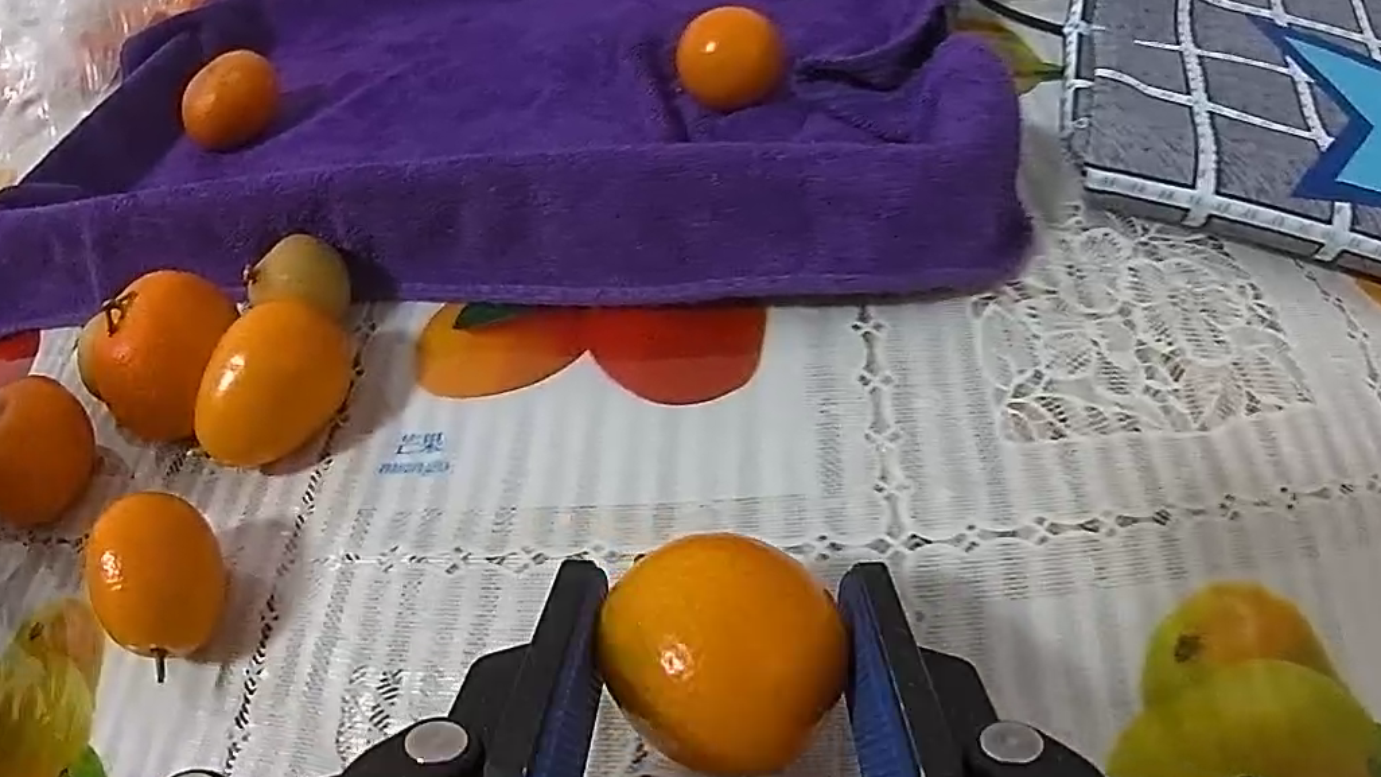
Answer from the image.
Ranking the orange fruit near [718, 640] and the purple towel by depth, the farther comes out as the purple towel.
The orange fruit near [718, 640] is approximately 3 cm in width.
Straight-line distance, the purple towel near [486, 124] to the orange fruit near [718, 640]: 21 cm.
